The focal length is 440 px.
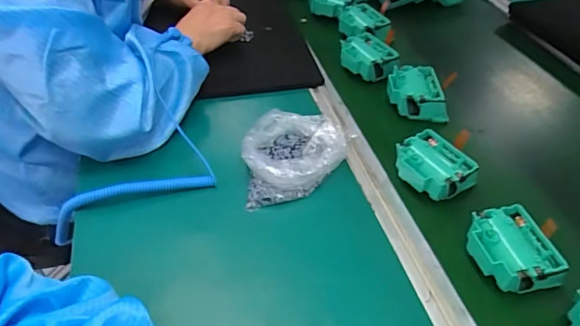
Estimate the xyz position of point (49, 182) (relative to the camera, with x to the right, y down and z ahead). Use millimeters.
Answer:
(-308, 25, 562)

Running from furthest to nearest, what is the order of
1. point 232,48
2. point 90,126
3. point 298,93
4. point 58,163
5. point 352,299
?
point 232,48, point 298,93, point 58,163, point 90,126, point 352,299

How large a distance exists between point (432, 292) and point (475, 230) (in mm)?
73

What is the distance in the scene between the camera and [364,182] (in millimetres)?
496

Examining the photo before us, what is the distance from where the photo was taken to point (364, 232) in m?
0.451

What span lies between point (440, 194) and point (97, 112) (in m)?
0.365

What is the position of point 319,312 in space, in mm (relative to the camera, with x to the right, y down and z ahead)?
(26, 130, 385)

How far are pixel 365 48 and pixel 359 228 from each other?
0.326 m

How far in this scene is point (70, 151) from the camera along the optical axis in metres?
0.494

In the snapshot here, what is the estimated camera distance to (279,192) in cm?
46.7

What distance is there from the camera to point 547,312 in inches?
15.58

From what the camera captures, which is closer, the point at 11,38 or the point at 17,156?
the point at 11,38

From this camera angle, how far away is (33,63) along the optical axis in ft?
1.331

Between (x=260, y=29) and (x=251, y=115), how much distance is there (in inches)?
8.70

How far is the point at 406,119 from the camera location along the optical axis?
59.6 centimetres

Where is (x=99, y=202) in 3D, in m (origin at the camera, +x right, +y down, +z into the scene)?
(-0.195, 0.040, 0.450)

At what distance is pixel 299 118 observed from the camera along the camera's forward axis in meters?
0.543

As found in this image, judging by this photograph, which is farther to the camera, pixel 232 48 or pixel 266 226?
pixel 232 48

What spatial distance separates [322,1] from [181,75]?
36.8 cm

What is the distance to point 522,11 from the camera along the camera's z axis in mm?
837

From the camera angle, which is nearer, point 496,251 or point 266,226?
point 496,251

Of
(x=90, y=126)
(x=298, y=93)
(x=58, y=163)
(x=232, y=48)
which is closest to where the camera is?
(x=90, y=126)

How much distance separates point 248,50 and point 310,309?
45.0 centimetres
